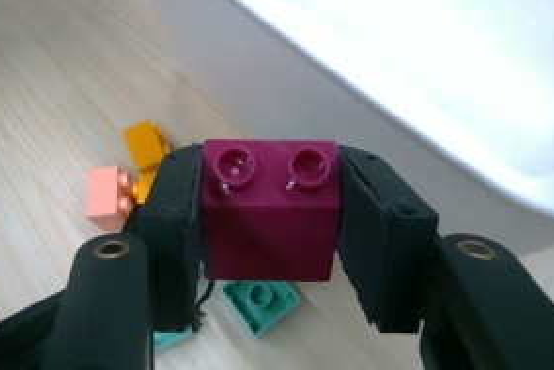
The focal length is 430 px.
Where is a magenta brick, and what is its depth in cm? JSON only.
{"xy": [269, 204], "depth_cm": 9.1}
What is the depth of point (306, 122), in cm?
18.9
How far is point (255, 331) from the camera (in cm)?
22.0
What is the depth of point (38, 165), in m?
0.304
